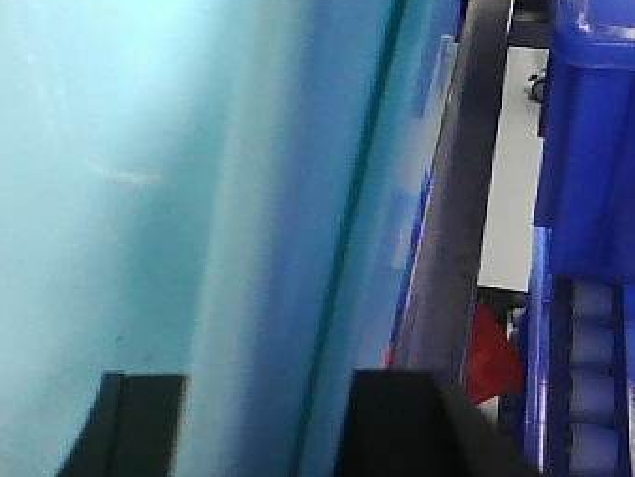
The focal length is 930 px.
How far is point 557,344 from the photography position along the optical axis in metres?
0.60

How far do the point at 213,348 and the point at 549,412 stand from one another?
0.50 m

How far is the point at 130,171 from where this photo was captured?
0.25 m

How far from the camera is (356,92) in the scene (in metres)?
0.09

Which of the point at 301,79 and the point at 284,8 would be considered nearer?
the point at 301,79

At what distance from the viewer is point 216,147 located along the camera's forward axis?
26.0 cm

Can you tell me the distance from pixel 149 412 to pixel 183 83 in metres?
0.17

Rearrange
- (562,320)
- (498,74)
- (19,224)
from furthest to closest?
1. (498,74)
2. (562,320)
3. (19,224)

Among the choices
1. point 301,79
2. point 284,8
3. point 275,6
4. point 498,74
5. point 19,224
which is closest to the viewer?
point 301,79

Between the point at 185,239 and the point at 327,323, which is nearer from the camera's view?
the point at 327,323

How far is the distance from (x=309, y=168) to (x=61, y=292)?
17.1 centimetres

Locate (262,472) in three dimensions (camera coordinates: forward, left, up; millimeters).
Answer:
(89, 5, -22)

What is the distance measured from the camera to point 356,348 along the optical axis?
96 millimetres

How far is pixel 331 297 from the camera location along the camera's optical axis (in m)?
0.09

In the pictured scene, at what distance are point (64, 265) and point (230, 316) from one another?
169mm

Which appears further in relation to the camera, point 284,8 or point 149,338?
point 149,338

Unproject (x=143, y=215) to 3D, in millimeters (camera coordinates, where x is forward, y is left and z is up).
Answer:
(252, 48, 6)

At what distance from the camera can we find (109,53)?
244 millimetres

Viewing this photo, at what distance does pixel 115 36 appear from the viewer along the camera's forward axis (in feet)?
0.80

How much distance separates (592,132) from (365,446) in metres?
0.45

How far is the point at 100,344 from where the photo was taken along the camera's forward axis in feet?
0.82

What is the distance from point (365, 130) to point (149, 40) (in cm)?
16.7

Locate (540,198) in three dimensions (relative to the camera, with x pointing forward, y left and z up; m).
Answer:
(0.588, -0.139, 0.026)
